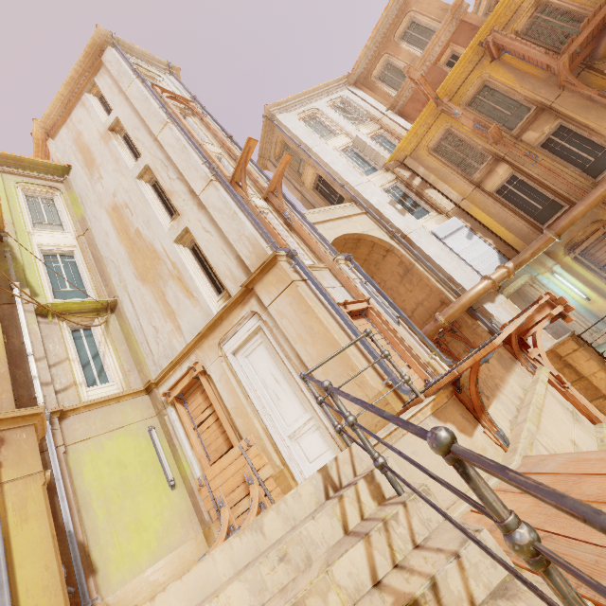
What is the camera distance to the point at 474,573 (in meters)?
1.51

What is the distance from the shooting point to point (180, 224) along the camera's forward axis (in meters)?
10.1

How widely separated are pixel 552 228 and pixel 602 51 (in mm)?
6372

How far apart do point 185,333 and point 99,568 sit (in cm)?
541

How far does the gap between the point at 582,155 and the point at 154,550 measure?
19.1 metres

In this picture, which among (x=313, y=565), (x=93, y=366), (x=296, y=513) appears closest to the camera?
(x=313, y=565)

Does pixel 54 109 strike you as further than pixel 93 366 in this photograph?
Yes

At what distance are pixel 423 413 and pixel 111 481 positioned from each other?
299 inches

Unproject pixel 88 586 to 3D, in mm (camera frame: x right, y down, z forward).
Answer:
(-4087, 5404, 5773)

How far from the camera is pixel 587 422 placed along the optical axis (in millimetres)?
5512

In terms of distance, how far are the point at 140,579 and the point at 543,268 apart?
1638cm

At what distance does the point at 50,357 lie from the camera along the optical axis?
8.62m

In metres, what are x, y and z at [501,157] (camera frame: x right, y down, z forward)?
(8.91, -6.53, 13.61)

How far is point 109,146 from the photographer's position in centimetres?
1309

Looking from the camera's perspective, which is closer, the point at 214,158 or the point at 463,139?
the point at 214,158

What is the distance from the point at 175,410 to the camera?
8.75 metres

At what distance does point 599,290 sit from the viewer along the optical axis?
11672 millimetres

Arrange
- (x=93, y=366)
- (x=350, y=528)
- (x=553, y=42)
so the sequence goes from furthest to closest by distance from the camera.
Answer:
(x=553, y=42), (x=93, y=366), (x=350, y=528)

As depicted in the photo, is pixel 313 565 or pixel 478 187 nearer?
pixel 313 565

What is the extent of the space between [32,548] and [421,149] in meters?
18.8

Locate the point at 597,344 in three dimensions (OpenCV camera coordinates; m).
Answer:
(11.21, 1.57, 11.55)

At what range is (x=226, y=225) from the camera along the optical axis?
8.97 m

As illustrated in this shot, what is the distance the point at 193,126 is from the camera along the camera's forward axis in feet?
45.9
